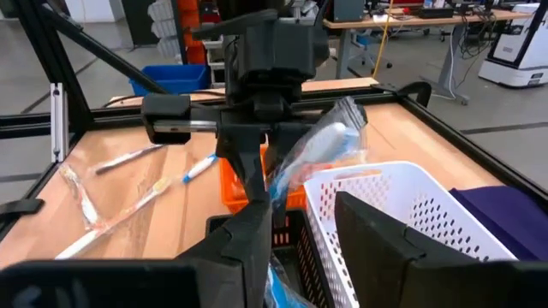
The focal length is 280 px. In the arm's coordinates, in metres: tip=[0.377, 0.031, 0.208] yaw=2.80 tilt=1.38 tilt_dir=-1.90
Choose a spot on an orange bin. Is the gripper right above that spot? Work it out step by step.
Orange bin: at (233, 193)
Going straight down, the gripper lands: below the image
Error right in the image ~ -0.078 m
Error up in the image ~ 0.209 m
Image right, in the arm's axes = (cos(yaw), sin(yaw)) = (cos(2.80), sin(2.80)) = (-0.942, 0.335)
Image up, in the arm's axes = (-sin(yaw), cos(yaw)) = (-0.335, -0.942)
Move = error right * image right + error up * image up = -0.078 * (-0.942, 0.335) + 0.209 * (-0.335, -0.942) = (0.003, -0.223) m
New position = tip + move = (0.377, 0.031) + (0.003, -0.223) = (0.380, -0.192) m
Distance to move = sqrt(0.003**2 + (-0.223)**2) = 0.223 m
Lined up (within 0.02 m)? 0.223 >= 0.02, so no
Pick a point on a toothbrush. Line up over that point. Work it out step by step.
Toothbrush: at (163, 184)
Going straight down, the gripper lands: below the image
Error right in the image ~ -0.200 m
Error up in the image ~ 0.263 m
Image right, in the arm's axes = (cos(yaw), sin(yaw)) = (cos(2.80), sin(2.80)) = (-0.942, 0.335)
Image up, in the arm's axes = (-sin(yaw), cos(yaw)) = (-0.335, -0.942)
Move = error right * image right + error up * image up = -0.200 * (-0.942, 0.335) + 0.263 * (-0.335, -0.942) = (0.100, -0.315) m
New position = tip + move = (0.377, 0.031) + (0.100, -0.315) = (0.477, -0.284) m
Distance to move = sqrt(0.100**2 + (-0.315)**2) = 0.330 m
Already lined up (within 0.02 m)? 0.330 >= 0.02, so no
